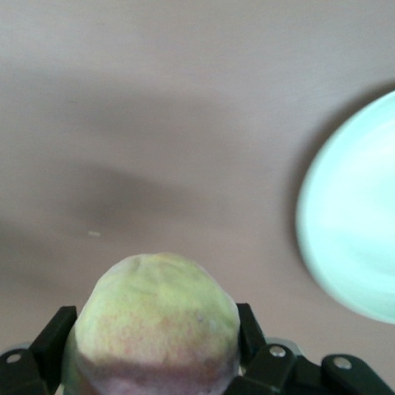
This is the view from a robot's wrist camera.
Of the surface at (68, 79) and the surface at (199, 328), which has the smaller depth? The surface at (199, 328)
Find the distance between the green plate at (379, 205) and the camera. 30.1 centimeters
which one is more distant the surface at (294, 365) or the surface at (394, 140) The surface at (394, 140)
I want to know how far the peach at (153, 316) is from the green plate at (379, 205). 26.8 centimeters
I'd like the distance from the camera to the peach at (153, 316). 10.7 centimeters
What's the range from the camera to the surface at (225, 58)? 28.3 centimeters
